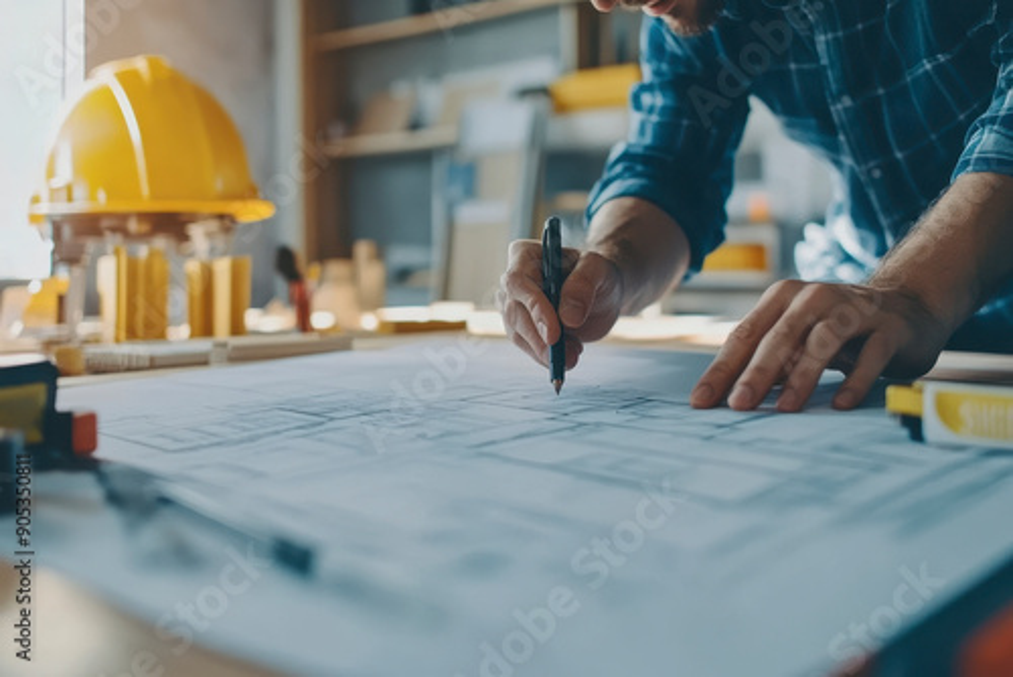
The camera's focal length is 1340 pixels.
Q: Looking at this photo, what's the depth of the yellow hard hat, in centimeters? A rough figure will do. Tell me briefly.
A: Roughly 146 cm from the viewpoint.
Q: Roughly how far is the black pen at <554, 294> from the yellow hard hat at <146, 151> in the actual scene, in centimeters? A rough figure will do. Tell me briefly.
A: About 58 cm, straight-line.
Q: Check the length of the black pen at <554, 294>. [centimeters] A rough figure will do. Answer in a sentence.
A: It comes to about 15 cm.
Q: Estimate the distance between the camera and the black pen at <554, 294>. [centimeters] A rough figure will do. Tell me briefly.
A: 111 cm from the camera.
